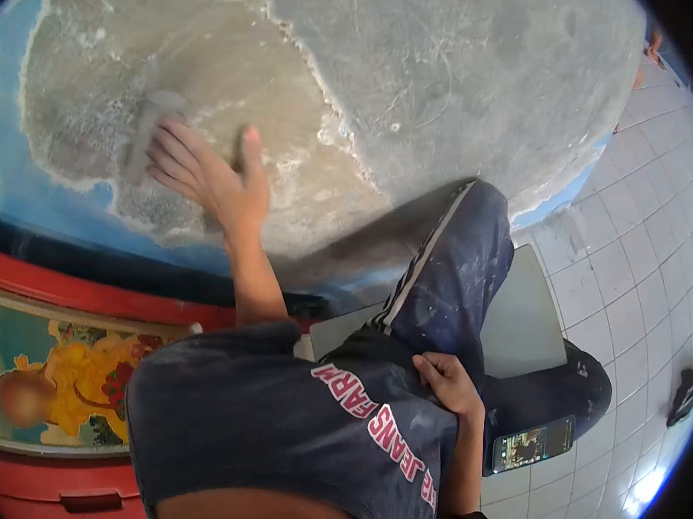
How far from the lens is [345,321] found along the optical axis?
2.130ft

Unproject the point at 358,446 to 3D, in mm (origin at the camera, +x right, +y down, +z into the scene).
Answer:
(15, 167, 195)

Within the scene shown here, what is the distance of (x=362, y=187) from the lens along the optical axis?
0.41 meters

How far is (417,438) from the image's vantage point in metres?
0.27

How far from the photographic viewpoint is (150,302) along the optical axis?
388mm

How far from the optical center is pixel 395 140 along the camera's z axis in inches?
12.71

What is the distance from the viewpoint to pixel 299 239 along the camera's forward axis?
0.52m

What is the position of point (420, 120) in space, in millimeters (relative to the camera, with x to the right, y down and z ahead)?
(96, -173, 293)

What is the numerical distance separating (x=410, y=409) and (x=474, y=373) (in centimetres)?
17.7

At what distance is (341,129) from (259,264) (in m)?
0.19

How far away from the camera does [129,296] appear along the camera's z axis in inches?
15.17

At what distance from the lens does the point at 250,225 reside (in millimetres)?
288

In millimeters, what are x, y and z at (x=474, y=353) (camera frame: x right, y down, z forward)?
(218, 156, 391)

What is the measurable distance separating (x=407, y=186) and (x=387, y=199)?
44 mm

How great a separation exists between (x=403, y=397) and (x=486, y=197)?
0.35 metres

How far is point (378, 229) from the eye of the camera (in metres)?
0.58
